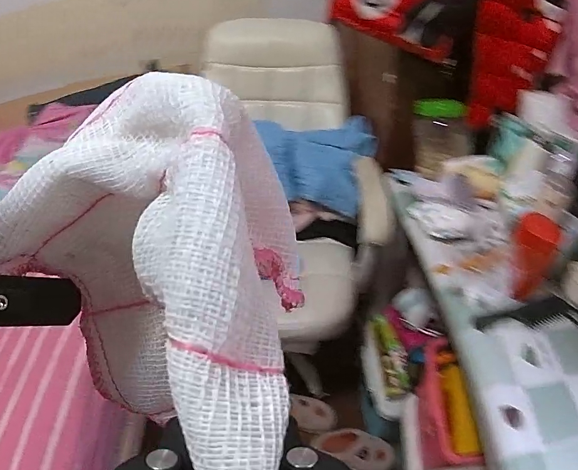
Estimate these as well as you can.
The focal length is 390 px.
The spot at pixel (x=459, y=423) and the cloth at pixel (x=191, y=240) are 677 mm apart.
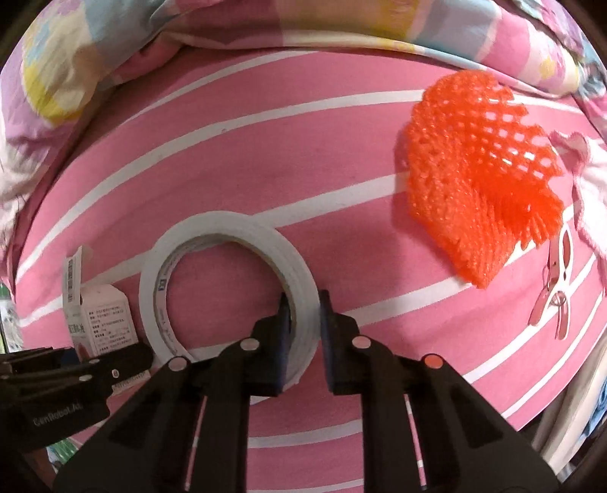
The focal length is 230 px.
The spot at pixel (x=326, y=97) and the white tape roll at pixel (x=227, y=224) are 100 mm apart.
